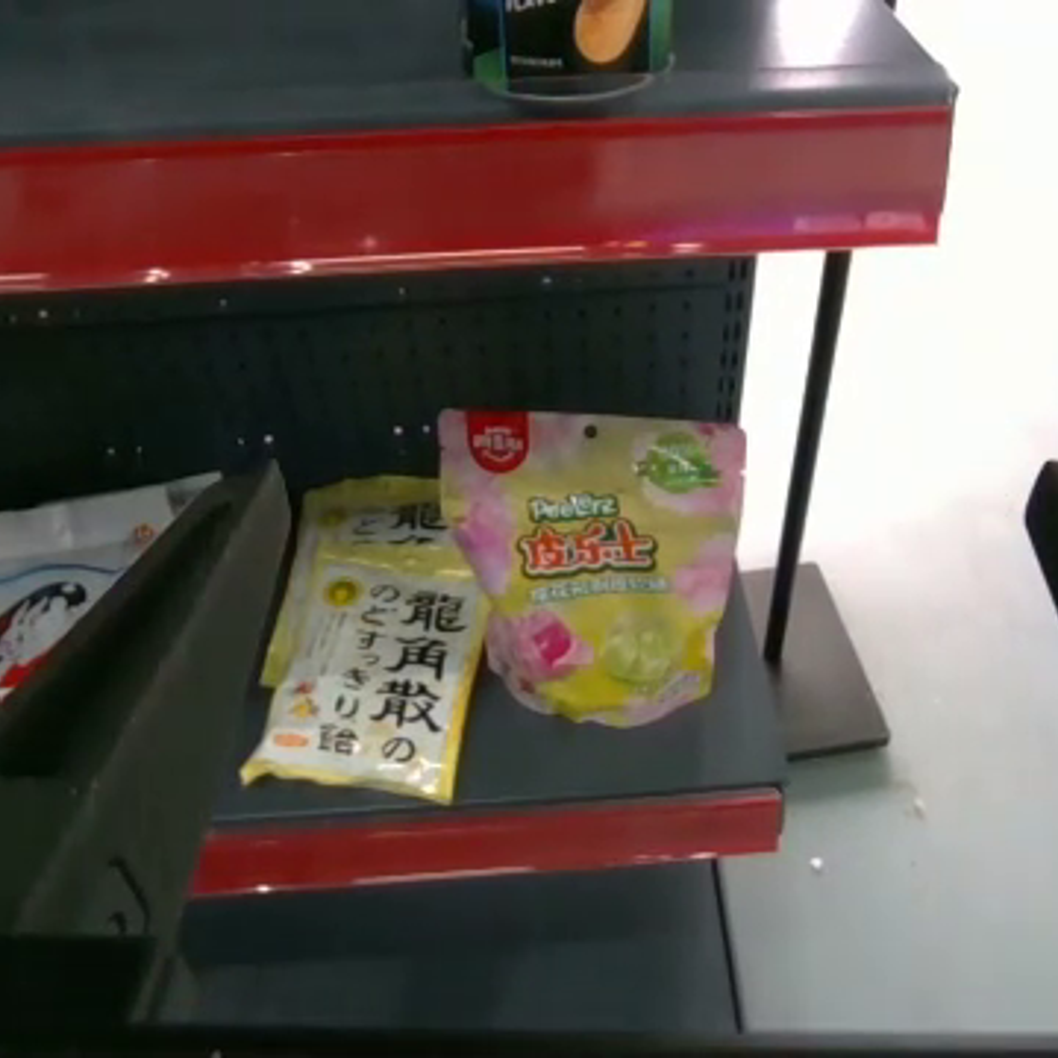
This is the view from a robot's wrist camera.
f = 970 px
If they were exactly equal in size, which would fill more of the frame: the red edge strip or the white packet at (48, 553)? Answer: the red edge strip
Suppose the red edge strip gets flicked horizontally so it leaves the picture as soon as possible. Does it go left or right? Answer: left
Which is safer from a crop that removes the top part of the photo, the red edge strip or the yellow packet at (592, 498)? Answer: the yellow packet
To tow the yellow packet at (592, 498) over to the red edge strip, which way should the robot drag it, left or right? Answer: left
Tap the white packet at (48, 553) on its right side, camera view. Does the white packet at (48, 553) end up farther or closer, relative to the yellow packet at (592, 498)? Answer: farther
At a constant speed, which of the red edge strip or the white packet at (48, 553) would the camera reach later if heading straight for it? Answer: the white packet
